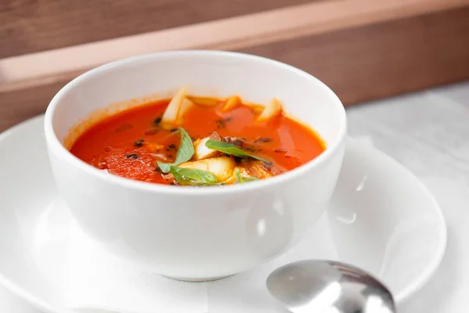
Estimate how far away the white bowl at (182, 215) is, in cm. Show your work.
Edges: (46, 145), (345, 145)
True span ≈ 12.9 cm
Span in the image = 345 − 46 = 299 px
Focal length ≈ 1130 px
Distance = focal length × true span / span in the image = 1130 × 12.9 / 299 = 48.8 cm
